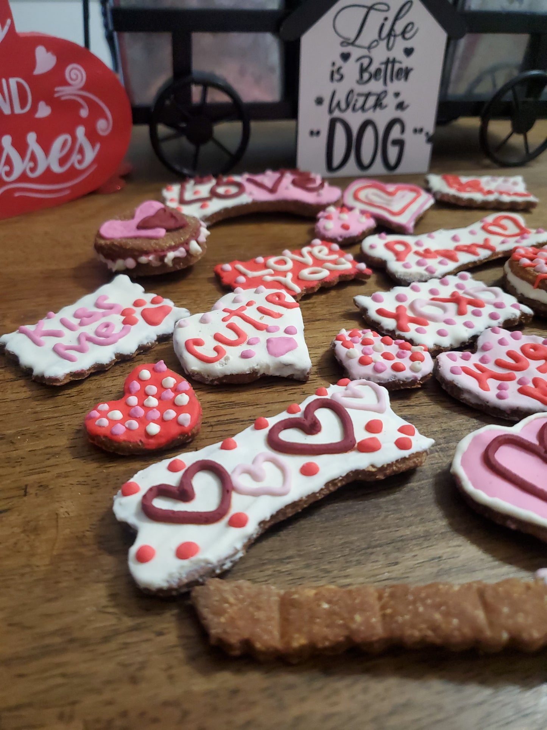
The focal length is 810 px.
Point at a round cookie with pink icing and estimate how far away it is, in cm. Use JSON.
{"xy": [150, 241], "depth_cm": 41.9}
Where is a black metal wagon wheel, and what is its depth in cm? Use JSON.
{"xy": [198, 125], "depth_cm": 51.2}
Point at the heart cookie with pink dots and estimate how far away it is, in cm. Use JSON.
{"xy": [147, 412], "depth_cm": 33.4}
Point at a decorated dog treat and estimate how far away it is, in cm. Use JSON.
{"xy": [258, 482], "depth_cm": 30.8}
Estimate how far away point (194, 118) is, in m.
0.508
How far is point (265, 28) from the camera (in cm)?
49.0
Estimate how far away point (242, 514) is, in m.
0.295
